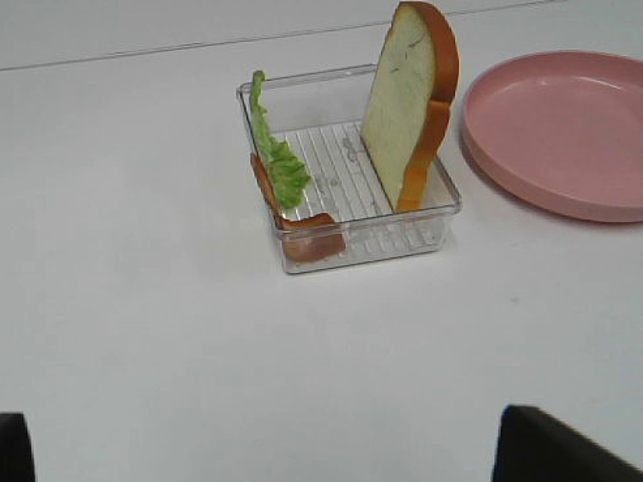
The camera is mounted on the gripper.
How far must the end effector travel sideways and vertically to aim directly at the white bread slice at pixel column 416, row 75? A rough figure will do. Write numbers in words.
four inches to the right and two inches up
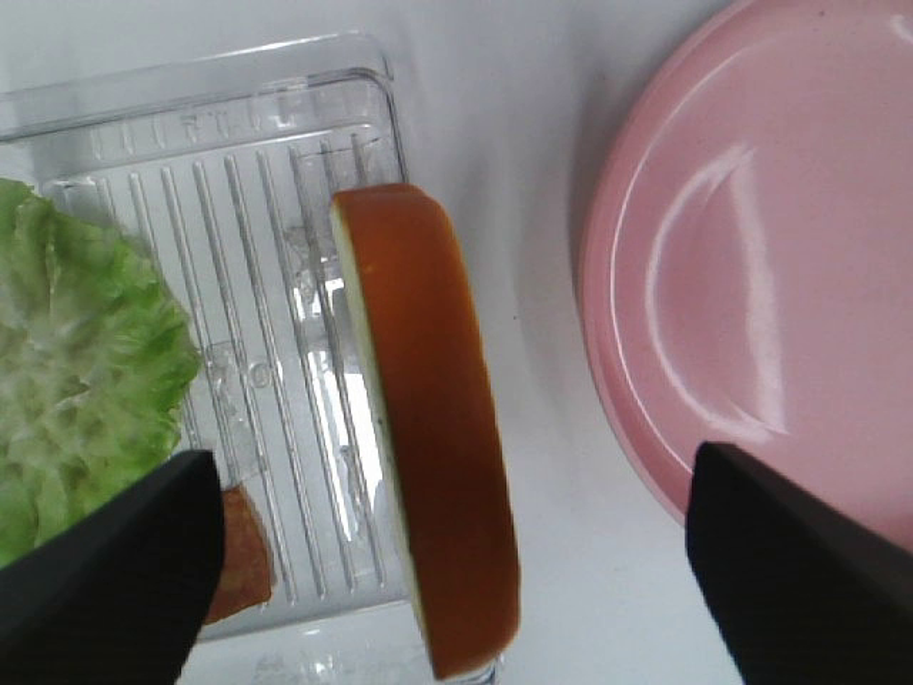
How far must the end effector travel sideways and vertically to aim directly at the plate at pixel column 746, row 260? A rough figure will do. Write numbers in words.
four inches to the right and zero inches up
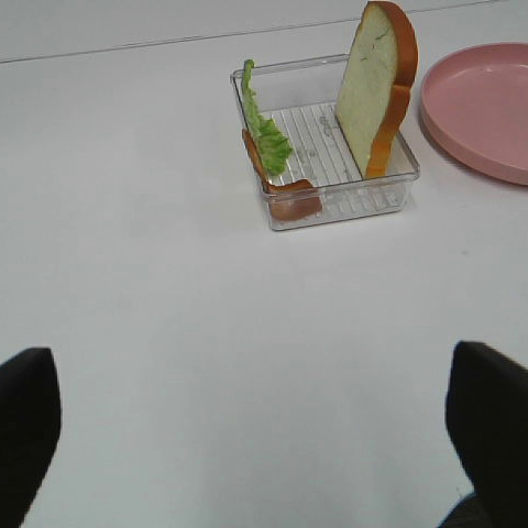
How far must the end effector travel sideways and vertically to aim directly at the white bread slice at pixel column 382, row 65? A rough figure will do. Write numbers in words.
four inches to the right and two inches up
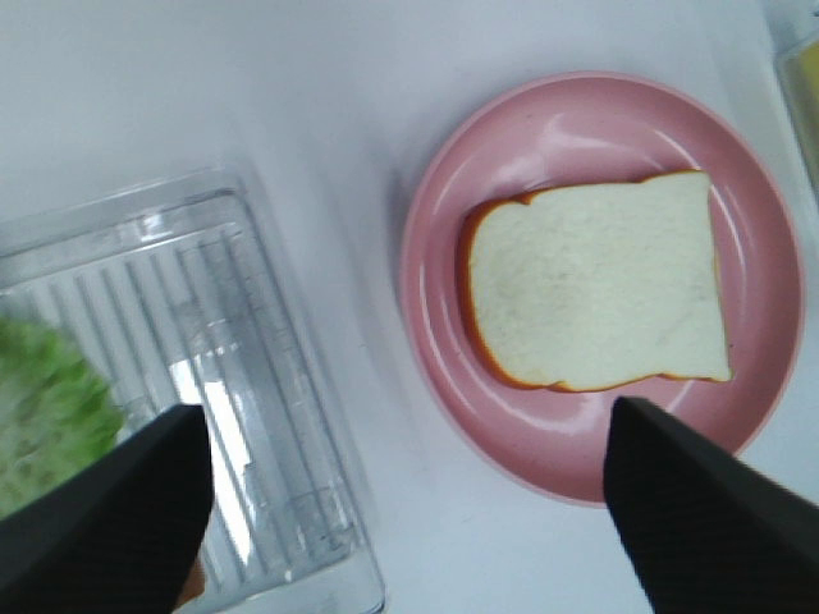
How far must the end effector travel sideways and vertically to aim directly at the plate at pixel column 579, row 127? A rough figure will do. Write numbers in words.
four inches to the right and one inch up
